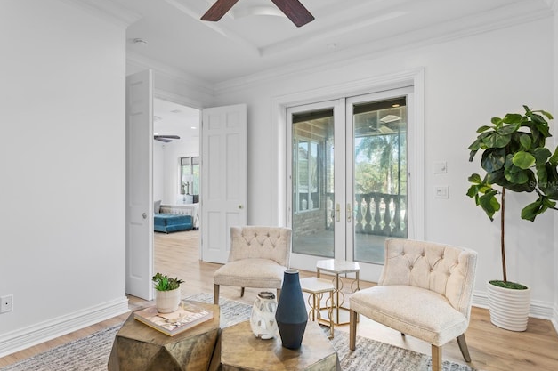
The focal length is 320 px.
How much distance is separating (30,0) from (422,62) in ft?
11.4

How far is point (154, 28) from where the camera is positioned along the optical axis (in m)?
3.18

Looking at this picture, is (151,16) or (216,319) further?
(151,16)

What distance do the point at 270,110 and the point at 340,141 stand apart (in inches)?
43.3

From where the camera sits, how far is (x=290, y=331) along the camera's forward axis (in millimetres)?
1431

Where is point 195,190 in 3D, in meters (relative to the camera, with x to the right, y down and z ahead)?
(-2.62, 0.17, 10.00)

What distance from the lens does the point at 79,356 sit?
2.15 m

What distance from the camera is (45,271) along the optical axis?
94.1 inches

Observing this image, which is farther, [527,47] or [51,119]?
[527,47]

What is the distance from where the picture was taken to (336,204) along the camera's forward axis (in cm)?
402

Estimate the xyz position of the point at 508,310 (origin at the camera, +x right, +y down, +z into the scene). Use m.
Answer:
(1.82, 0.99, 2.54)

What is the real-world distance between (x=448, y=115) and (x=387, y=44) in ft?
3.35

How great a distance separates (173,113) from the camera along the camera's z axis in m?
6.64

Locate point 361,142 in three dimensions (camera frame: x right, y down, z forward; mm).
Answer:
(1002, -517, 3874)

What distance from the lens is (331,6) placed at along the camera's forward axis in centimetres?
308

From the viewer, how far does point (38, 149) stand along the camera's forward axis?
234 centimetres

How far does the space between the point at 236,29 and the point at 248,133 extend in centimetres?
151

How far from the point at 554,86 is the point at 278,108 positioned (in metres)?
2.87

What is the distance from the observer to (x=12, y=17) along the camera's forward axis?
222 cm

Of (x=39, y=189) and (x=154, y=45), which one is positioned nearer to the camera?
(x=39, y=189)

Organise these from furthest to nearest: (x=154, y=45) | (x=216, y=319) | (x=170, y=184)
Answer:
1. (x=170, y=184)
2. (x=154, y=45)
3. (x=216, y=319)

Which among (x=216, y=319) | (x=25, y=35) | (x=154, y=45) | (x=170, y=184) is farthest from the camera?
(x=170, y=184)

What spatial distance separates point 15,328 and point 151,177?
1.53 metres
